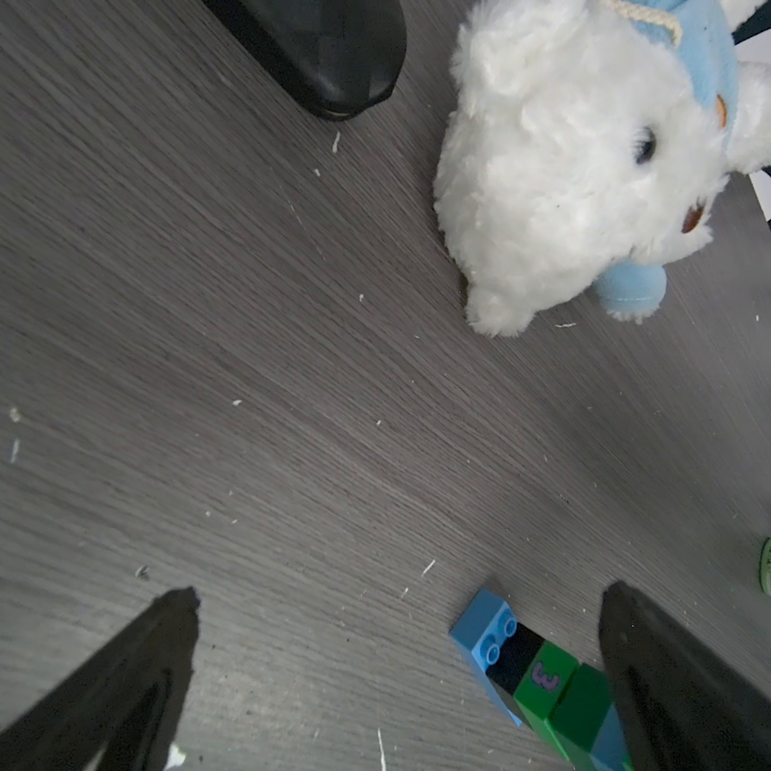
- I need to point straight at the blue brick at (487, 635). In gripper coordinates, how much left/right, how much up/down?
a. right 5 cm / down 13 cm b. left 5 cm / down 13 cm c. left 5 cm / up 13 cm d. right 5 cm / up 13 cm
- a
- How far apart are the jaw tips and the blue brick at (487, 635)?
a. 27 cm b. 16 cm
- b
